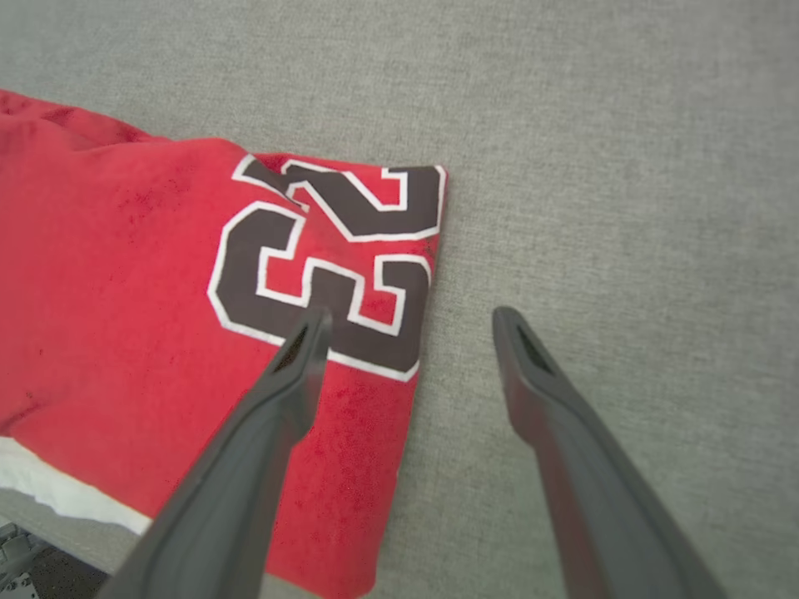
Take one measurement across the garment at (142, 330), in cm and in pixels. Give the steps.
Physical span ≈ 13.0 cm
Edge pixels: (114, 497), (176, 141)
Apparent span = √((176 − 114)² + (497 − 141)²) = 361 px
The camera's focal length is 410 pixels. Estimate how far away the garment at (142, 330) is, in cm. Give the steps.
Depth = focal length × physical span ÷ apparent span = 410 × 13.0 ÷ 361 = 14.8 cm
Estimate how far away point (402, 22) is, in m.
0.196
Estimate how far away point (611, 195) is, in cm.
15.2
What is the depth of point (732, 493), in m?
0.124
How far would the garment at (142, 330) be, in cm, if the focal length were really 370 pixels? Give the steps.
Depth = focal length × physical span ÷ apparent span = 370 × 13.0 ÷ 361 = 13.3 cm
